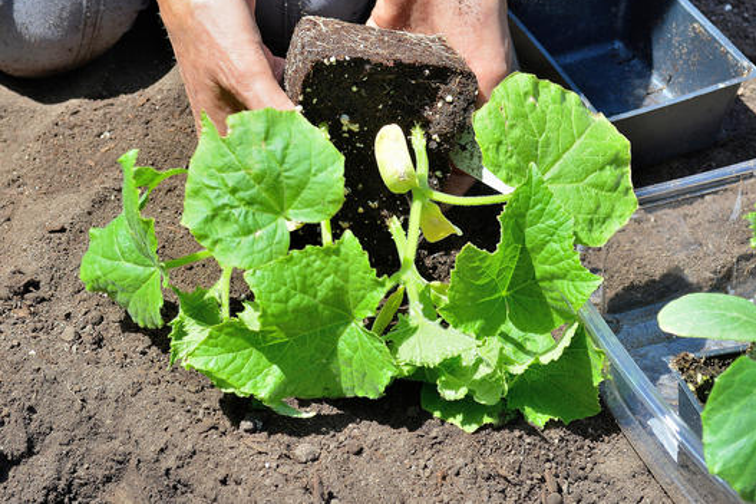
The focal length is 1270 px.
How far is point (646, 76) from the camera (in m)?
0.968
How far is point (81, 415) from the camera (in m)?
0.636
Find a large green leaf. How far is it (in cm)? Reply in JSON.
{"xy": [303, 330], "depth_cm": 61.0}
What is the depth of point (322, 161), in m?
0.612
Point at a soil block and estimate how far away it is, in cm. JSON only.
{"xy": [376, 99], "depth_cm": 67.0}
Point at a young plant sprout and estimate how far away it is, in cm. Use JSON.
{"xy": [360, 308], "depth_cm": 60.9}
